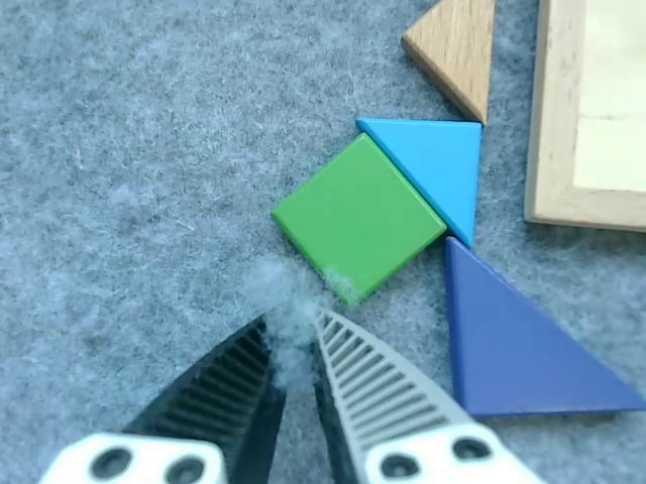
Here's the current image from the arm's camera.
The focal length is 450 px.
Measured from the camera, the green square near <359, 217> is 0.121 m away.
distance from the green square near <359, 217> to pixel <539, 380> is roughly 0.061 m
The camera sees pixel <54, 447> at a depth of 0.134 m.
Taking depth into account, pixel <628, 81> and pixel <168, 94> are 0.130 m apart.
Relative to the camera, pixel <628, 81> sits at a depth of 0.123 m.
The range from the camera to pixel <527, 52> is 0.129 m.
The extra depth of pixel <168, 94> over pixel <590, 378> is 0.025 m.
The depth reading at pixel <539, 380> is 0.114 m.
